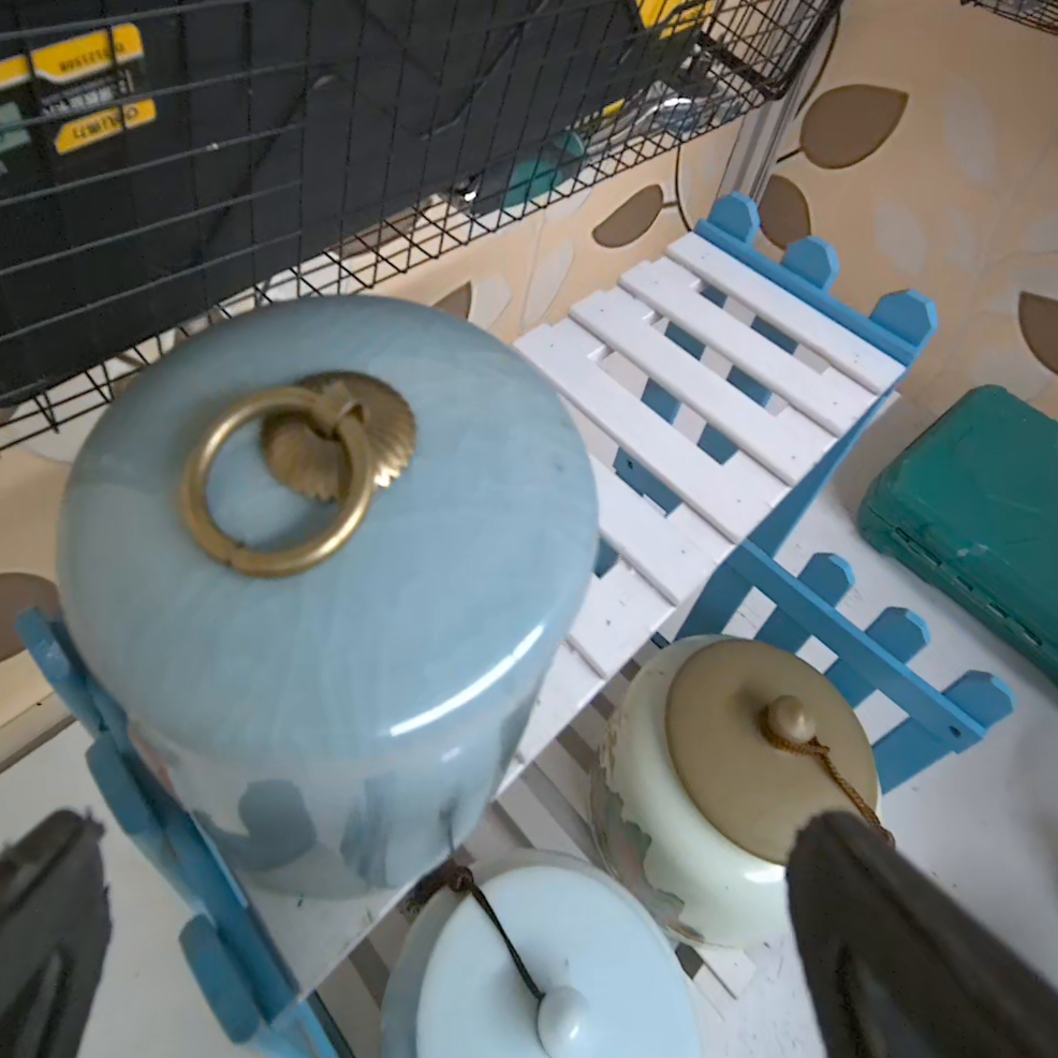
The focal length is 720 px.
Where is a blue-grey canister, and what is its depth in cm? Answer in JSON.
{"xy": [320, 602], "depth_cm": 8.8}
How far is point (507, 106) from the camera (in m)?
0.20
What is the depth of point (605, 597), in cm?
19.7
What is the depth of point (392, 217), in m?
0.20
